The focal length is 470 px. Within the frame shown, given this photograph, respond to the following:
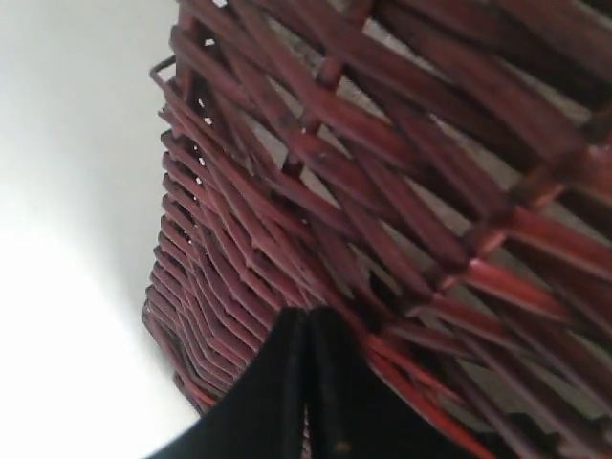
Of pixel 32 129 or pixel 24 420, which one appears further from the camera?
pixel 32 129

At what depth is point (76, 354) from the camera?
29.6cm

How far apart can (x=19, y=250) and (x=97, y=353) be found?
0.291ft

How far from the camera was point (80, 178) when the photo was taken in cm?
36.1

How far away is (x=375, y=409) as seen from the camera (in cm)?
7.3

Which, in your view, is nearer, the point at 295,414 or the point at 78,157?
the point at 295,414

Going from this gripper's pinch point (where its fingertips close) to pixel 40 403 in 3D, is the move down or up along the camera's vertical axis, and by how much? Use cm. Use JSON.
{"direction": "down", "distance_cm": 8.0}

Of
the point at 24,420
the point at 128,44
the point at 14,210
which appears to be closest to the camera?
the point at 24,420

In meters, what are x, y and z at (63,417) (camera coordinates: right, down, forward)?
(-0.140, 0.119, 0.276)

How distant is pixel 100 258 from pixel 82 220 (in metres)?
0.034

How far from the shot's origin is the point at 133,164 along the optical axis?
0.383 metres

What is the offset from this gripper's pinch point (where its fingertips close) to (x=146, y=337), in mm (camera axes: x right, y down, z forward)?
(-103, 51, 192)

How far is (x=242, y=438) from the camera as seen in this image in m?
0.065

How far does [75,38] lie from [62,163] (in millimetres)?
146

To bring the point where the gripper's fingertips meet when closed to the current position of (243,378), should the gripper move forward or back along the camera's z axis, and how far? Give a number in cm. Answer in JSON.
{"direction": "back", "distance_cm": 3.7}

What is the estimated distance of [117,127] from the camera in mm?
398

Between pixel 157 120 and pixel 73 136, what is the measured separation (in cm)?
7.0

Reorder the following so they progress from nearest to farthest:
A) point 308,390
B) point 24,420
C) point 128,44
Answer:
point 308,390 → point 24,420 → point 128,44

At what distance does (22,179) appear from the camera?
346 millimetres

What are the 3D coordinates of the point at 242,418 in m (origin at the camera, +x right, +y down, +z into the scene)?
(-0.009, 0.031, 0.070)

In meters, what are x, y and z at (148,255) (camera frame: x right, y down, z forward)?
(-0.114, 0.032, 0.344)

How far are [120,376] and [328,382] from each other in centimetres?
25.5

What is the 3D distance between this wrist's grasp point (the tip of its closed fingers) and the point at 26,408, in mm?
236

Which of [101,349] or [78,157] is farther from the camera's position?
[78,157]

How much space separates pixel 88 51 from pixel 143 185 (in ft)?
0.511

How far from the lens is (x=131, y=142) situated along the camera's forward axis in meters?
0.395

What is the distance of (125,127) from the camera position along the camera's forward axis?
400mm
